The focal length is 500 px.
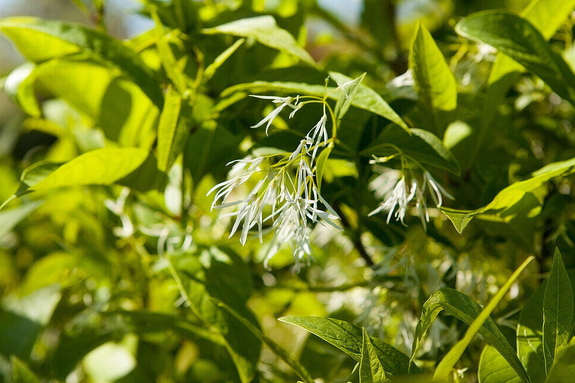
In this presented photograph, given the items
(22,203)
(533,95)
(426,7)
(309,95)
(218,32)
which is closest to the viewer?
(309,95)

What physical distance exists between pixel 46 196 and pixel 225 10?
238 millimetres

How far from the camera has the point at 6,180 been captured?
27.2 inches

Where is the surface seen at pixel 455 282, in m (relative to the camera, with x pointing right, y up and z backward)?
(0.11, -0.06, -0.33)

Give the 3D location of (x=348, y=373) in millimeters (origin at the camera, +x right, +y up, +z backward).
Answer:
(45, -135, -374)

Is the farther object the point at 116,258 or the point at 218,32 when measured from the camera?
the point at 116,258

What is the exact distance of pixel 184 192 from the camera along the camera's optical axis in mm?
356

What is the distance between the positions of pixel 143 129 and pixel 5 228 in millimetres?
141

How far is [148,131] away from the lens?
38cm

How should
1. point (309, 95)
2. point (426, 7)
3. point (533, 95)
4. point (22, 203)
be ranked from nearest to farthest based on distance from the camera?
point (309, 95), point (533, 95), point (22, 203), point (426, 7)

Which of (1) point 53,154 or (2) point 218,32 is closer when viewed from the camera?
(2) point 218,32

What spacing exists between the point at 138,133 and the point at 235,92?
12 cm

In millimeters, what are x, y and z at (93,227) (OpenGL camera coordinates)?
(-181, -34, -474)

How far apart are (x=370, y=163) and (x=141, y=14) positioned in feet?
0.75

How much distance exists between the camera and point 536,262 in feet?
1.12

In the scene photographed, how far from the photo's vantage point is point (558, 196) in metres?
0.30

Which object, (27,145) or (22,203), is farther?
(27,145)

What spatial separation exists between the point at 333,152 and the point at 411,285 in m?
0.10

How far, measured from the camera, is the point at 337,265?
51cm

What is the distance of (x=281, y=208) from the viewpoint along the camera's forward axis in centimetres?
24

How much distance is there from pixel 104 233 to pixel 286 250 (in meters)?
0.19

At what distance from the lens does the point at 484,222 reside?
1.02 ft

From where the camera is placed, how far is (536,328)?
0.26 meters
